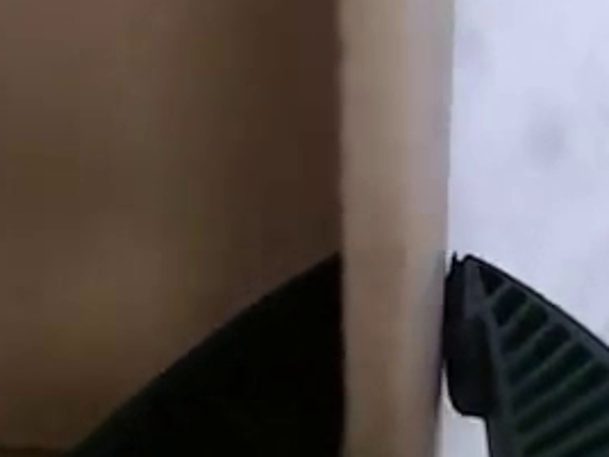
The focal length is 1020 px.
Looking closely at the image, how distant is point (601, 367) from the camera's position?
107 millimetres

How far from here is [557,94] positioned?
0.427ft

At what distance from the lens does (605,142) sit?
0.13m

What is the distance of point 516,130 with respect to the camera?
0.13 meters

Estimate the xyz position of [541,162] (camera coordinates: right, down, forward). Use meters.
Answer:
(0.032, -0.009, 0.134)

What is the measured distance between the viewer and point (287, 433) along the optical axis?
10.4 centimetres

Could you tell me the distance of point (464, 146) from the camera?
0.14 m

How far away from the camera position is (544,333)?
4.45 inches

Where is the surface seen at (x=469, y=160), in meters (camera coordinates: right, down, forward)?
(0.022, -0.009, 0.137)

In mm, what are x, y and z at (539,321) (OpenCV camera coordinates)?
(27, 11, 117)

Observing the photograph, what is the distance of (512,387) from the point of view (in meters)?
0.11

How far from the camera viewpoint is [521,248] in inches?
5.49
